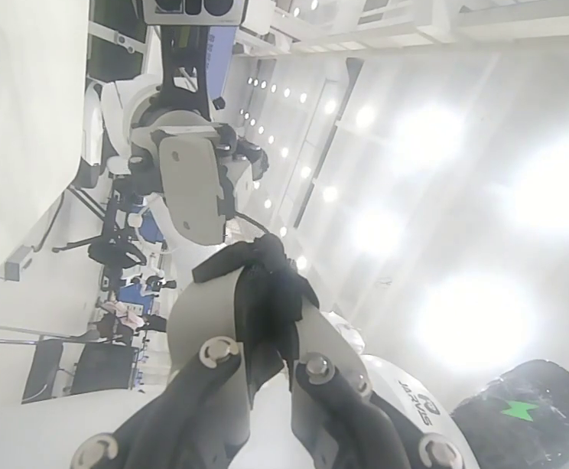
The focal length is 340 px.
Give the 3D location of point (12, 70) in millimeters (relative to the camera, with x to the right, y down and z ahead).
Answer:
(-284, -165, 374)

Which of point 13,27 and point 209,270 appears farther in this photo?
point 13,27

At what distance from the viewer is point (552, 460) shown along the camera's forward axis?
488 mm

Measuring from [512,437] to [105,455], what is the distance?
65.1 centimetres

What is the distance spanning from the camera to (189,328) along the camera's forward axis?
0.11 meters

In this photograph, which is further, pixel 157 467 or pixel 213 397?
pixel 213 397

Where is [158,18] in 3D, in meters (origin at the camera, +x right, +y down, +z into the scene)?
(-0.074, -0.122, 0.217)

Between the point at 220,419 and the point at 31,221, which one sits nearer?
the point at 220,419

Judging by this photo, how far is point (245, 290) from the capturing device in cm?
12.2

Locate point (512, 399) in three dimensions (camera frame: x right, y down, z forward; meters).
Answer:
(0.378, 0.279, 0.544)

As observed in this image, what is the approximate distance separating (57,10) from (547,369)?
36.02 inches

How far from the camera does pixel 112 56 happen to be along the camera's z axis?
2.16 meters

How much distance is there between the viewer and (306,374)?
0.09 metres

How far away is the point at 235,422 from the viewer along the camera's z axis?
0.288 ft

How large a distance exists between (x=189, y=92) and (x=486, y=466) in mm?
650

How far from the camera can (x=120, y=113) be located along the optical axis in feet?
1.06

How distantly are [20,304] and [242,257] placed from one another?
2.83m

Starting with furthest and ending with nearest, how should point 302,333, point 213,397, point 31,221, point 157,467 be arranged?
point 31,221, point 302,333, point 213,397, point 157,467

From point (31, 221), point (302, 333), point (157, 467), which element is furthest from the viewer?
point (31, 221)

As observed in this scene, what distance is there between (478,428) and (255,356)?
59.3cm

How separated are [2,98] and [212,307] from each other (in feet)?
1.30

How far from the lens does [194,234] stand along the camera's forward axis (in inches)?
7.82

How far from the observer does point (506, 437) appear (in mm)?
506
